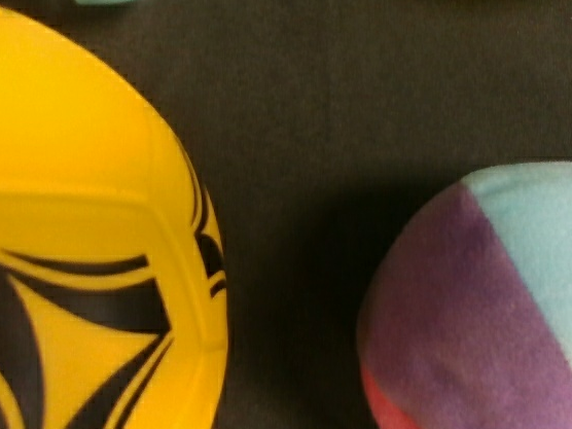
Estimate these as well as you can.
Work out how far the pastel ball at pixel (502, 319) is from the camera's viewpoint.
13.9 centimeters

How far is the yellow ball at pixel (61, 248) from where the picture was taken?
11.4 centimeters

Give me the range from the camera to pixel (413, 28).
22.7 centimeters

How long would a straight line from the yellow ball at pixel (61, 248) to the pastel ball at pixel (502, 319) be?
9.4 centimeters

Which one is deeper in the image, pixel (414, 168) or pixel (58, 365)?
pixel (414, 168)

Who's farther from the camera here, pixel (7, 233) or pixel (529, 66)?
pixel (529, 66)

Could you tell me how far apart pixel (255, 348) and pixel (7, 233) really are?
13.4 centimeters

